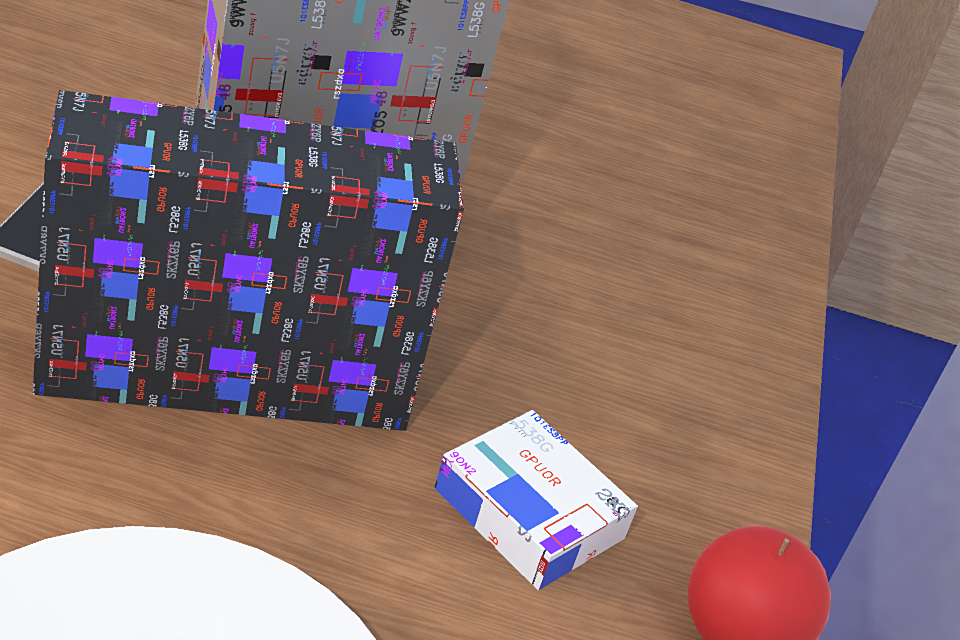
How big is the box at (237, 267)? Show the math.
Actual size ≈ 20.6 cm
Opposite edges: (41, 241), (441, 294)
Size in pixels = √((441 - 41)² + (294 - 241)²) = 403 px
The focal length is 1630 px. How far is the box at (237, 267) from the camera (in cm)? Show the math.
Distance = focal length × actual size / size in pixels = 1630 × 20.6 / 403 = 83.3 cm
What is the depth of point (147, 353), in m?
0.87
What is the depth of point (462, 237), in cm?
107.4
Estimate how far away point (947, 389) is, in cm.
155.0
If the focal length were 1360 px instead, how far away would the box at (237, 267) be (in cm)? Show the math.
Distance = focal length × actual size / size in pixels = 1360 × 20.6 / 403 = 69.5 cm
